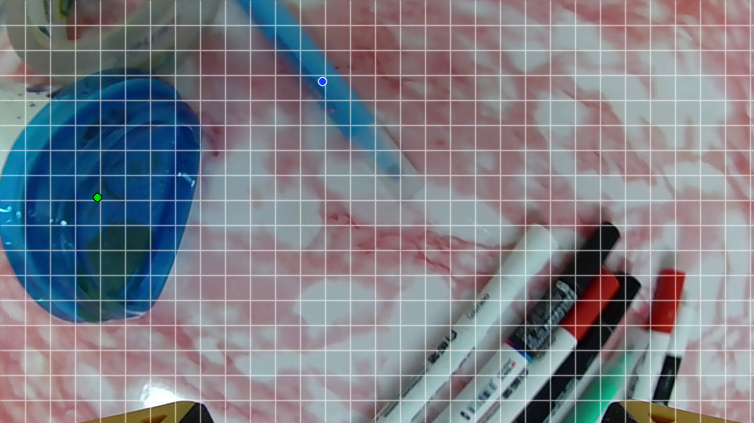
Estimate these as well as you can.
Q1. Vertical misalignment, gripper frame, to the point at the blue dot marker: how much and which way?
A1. Up by 1.7 inches.

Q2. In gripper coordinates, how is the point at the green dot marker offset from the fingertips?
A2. Left by 3.6 inches, up by 1.1 inches, forward by 2.2 inches.

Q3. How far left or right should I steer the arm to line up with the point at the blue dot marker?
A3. Left by 1.0 inches.

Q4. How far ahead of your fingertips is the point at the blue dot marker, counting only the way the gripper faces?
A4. 5.3 inches.

